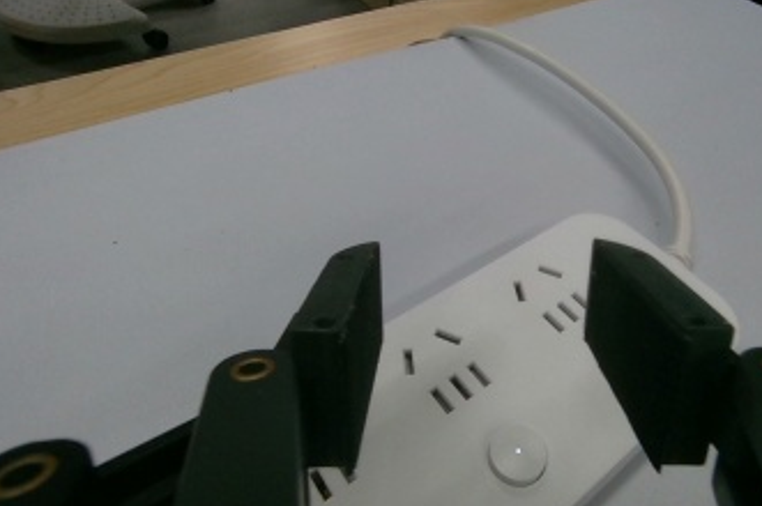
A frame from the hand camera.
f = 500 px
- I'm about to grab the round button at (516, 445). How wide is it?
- 1.4 centimetres
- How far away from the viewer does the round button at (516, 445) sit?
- 12.2 centimetres
